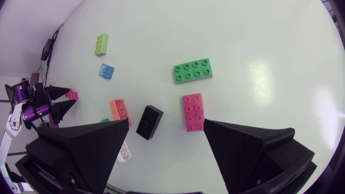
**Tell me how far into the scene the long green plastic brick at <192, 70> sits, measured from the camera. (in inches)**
The camera is 7.9 in from the long green plastic brick at <192, 70>.

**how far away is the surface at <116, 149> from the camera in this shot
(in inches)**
That's 3.3 in.

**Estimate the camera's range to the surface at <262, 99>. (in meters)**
0.171 m or so.

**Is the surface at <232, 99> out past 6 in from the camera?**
Yes

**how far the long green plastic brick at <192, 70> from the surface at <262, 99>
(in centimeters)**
Looks like 13.9 cm.

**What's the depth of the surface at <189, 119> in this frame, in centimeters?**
Maybe 19.9 cm.

